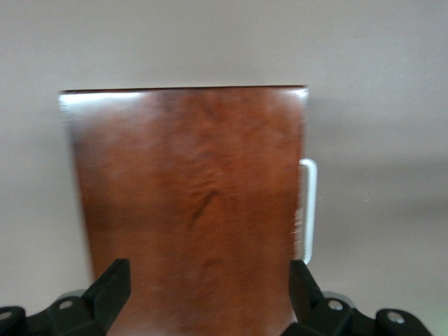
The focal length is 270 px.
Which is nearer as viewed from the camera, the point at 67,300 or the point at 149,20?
the point at 67,300

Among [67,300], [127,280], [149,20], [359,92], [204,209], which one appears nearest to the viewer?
[67,300]

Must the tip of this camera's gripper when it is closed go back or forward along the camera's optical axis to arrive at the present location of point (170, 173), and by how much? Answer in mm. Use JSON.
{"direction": "forward", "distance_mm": 141}

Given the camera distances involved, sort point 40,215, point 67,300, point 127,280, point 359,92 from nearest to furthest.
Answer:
point 67,300 < point 127,280 < point 359,92 < point 40,215

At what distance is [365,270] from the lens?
0.59 m

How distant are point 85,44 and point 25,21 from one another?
10.0 centimetres

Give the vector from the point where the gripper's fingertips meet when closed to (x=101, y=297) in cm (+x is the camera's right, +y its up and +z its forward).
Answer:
(-4.4, 0.8, -4.8)

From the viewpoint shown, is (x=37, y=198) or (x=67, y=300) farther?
(x=37, y=198)

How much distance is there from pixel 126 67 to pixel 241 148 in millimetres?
302

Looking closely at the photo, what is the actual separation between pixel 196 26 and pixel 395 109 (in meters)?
0.40

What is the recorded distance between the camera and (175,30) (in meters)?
0.46

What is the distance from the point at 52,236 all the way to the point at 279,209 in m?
0.48

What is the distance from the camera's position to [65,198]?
0.53 m

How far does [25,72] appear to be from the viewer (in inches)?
18.49

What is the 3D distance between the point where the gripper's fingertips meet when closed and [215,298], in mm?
209

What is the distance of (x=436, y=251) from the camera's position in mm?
579

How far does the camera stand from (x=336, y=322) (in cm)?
9.5

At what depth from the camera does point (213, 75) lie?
0.48 m

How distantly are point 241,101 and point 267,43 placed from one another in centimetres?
24.1

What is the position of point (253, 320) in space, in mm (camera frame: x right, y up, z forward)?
(36, -198, 358)

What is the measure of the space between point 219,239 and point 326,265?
0.36 metres

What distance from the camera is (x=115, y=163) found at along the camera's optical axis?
0.30 meters

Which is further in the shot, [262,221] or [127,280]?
[262,221]

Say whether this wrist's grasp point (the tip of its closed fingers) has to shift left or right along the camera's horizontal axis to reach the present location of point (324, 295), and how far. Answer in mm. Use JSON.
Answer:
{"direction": "right", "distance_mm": 53}

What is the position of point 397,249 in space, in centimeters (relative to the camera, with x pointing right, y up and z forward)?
(36.7, -17.0, 57.7)

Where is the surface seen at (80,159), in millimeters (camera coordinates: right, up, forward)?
(-162, 13, 298)

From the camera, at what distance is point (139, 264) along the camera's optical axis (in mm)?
332
